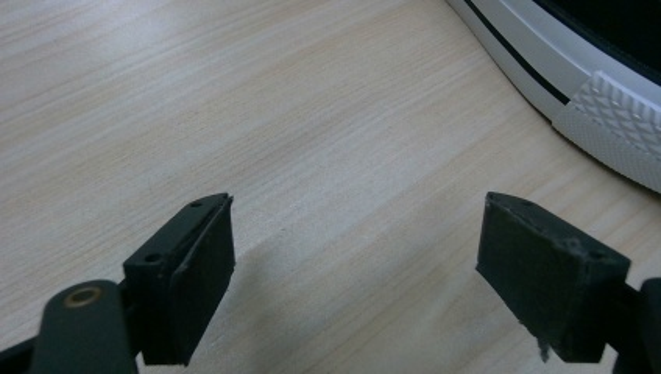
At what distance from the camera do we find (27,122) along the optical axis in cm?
13.5

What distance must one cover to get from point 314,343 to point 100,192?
0.309 ft

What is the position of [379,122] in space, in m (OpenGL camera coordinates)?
(0.020, 0.027, -0.141)

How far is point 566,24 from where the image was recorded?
12.4cm

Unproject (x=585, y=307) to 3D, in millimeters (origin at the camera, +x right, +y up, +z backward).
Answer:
(47, -22, -62)

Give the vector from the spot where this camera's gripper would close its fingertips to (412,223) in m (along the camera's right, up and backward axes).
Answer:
(0.020, -0.006, -0.009)

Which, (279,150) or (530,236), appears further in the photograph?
(279,150)

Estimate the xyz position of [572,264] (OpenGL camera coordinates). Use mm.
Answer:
(45, -14, -63)

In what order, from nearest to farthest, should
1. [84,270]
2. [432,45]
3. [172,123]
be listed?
[84,270] → [172,123] → [432,45]

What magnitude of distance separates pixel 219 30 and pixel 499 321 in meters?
0.168

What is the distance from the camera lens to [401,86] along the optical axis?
0.149 meters

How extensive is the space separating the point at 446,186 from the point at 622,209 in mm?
67

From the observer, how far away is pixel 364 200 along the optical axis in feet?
0.413

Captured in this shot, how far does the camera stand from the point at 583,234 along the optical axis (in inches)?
2.73

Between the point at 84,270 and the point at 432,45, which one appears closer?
the point at 84,270

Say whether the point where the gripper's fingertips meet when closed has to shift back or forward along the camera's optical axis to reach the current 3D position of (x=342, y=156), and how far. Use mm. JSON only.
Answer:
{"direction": "forward", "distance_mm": 20}

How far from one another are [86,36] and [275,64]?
0.296 ft

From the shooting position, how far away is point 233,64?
15.1 centimetres

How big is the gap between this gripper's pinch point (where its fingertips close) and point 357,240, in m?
0.013

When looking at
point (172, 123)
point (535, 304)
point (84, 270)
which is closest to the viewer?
point (535, 304)

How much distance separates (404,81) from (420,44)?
0.025 m

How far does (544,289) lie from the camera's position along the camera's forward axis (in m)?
0.070

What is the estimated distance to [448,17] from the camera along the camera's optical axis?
0.169m

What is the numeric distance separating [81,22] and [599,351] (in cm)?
22.4

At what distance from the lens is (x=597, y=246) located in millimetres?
65

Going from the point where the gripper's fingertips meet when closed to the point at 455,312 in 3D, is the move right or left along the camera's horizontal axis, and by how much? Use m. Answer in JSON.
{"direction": "right", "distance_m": 0.031}

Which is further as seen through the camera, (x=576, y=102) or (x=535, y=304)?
(x=576, y=102)
